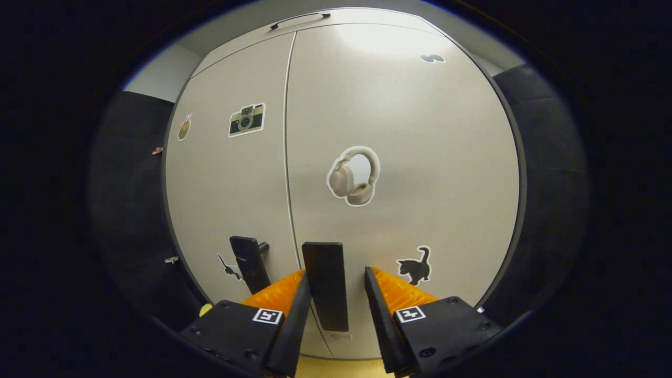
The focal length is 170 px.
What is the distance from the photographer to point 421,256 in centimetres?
14.2

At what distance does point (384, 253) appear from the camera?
5.80 inches

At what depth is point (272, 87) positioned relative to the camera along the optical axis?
0.497ft

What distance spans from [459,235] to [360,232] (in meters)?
0.106

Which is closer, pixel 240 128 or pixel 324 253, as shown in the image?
pixel 324 253

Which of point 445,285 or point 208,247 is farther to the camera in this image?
point 208,247

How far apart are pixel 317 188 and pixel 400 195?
0.075 meters

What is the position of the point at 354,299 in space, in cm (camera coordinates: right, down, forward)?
(2.0, 13.8, 15.6)

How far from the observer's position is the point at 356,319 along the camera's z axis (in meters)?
0.160

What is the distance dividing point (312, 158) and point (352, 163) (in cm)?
3.8

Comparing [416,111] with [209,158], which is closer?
[416,111]

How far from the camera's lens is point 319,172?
15.0 cm

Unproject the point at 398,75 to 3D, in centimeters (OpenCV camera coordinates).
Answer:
(6.6, -14.3, 12.8)

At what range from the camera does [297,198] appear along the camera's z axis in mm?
155

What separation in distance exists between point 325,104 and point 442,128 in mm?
118

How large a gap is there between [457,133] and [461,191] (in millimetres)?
66

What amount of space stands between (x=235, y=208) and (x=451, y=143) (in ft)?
0.805

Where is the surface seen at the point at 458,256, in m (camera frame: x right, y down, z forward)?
(0.132, 0.079, 0.136)

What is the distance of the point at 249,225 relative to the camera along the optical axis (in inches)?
6.60

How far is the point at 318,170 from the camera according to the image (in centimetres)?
15.0

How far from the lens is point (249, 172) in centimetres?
16.3
